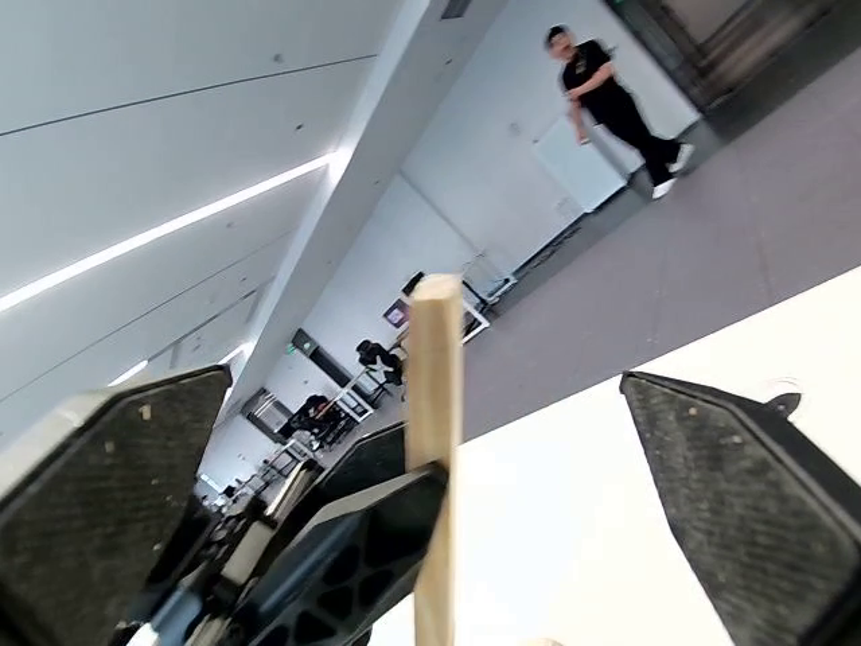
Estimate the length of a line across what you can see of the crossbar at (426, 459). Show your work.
Real size ~ 1.5 cm
Edges: (406, 459), (453, 460)
Apparent size = sqrt((453 - 406)**2 + (460 - 459)**2) = 47 px
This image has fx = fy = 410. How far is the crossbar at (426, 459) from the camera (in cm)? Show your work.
Distance = focal length * real size / apparent size = 410 * 1.5 / 47 = 13.1 cm
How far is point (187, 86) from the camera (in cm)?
232.5
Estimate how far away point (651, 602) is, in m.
0.282
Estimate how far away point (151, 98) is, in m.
2.213
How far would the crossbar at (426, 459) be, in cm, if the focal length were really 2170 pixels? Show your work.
Distance = focal length * real size / apparent size = 2170 * 1.5 / 47 = 69.3 cm
